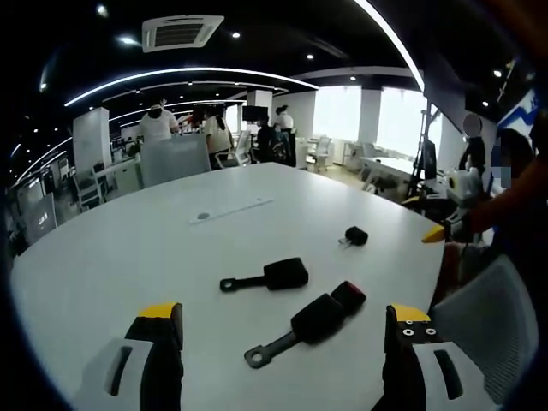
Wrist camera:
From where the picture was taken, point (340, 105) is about 381 cm away.
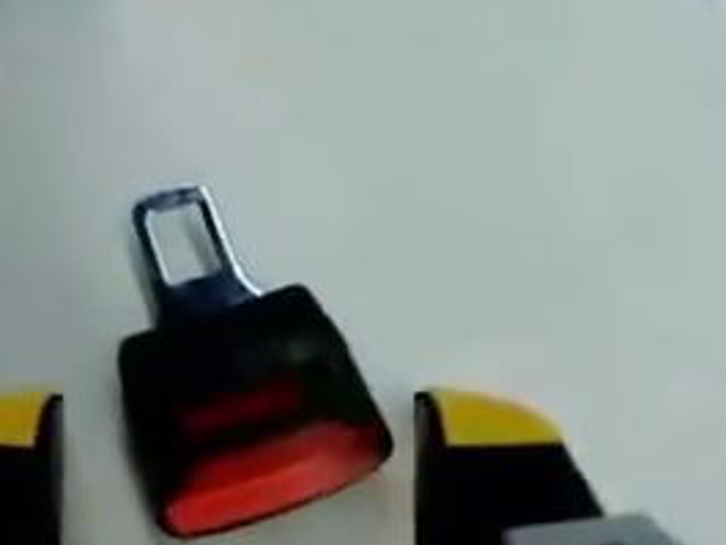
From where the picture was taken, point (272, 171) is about 17 cm away.
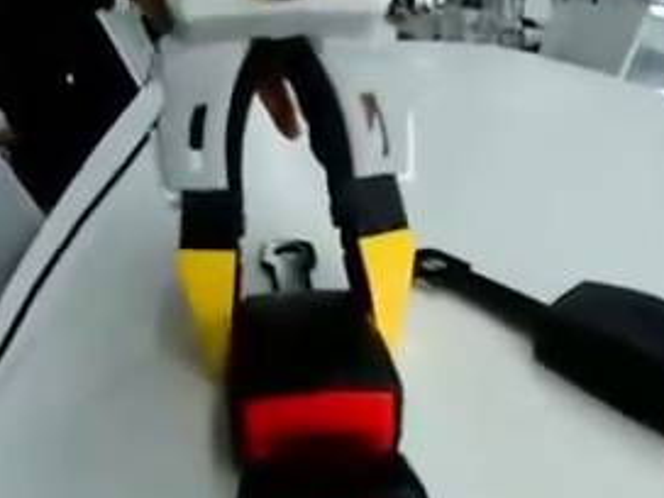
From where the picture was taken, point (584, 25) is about 144 cm away.
